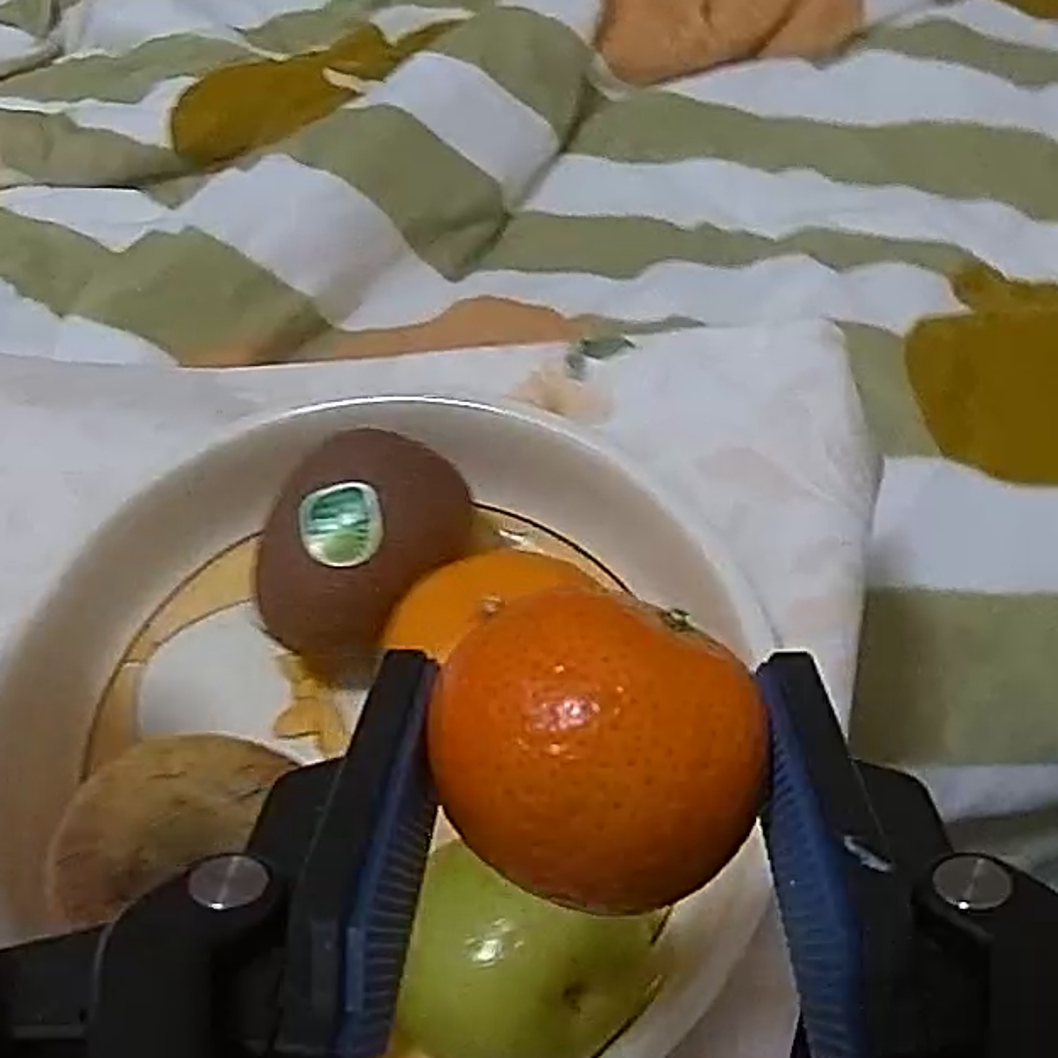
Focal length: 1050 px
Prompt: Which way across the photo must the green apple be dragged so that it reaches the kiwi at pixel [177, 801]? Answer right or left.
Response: left

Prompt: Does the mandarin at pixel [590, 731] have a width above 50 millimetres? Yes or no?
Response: no

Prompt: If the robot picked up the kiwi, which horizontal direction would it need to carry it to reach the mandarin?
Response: right

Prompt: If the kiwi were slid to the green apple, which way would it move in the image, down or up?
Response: down

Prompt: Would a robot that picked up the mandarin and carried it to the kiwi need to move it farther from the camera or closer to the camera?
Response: farther

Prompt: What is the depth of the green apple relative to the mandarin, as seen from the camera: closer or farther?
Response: farther

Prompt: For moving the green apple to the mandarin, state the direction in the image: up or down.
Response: up

